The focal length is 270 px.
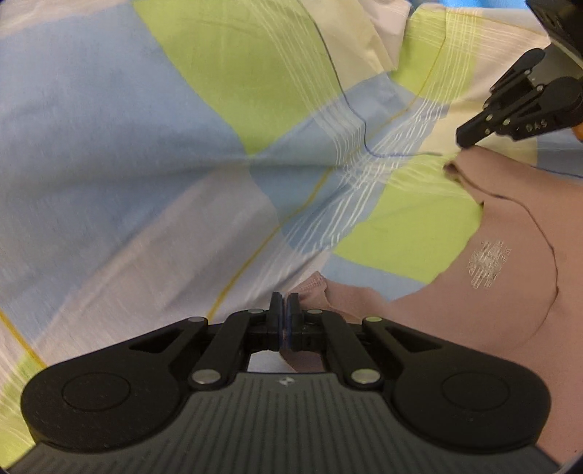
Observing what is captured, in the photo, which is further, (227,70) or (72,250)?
(227,70)

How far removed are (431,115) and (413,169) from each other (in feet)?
0.504

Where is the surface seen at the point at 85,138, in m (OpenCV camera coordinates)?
(-0.095, -0.045, 0.097)

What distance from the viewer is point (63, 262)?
0.310ft

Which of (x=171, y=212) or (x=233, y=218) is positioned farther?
(x=233, y=218)

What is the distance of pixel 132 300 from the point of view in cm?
12.2

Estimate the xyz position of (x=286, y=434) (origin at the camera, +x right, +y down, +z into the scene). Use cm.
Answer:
(0.0, 3.9, 4.2)

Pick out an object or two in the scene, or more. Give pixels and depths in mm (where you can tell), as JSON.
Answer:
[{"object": "bed sheet", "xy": [146, 128], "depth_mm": 121}, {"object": "pink shirt", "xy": [517, 233], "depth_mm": 141}, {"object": "stitched hem", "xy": [312, 283]}]

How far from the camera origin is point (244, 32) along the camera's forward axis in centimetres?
16.6

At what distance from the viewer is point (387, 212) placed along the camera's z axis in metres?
0.215

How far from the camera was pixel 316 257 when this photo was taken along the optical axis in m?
0.207

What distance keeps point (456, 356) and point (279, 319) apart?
0.228 feet

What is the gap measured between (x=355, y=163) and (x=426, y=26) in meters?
0.300

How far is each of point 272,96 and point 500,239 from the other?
19.7 cm

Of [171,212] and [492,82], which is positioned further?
[492,82]

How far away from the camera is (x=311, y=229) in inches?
8.62

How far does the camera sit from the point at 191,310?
148 millimetres

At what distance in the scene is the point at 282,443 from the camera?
3.9 cm
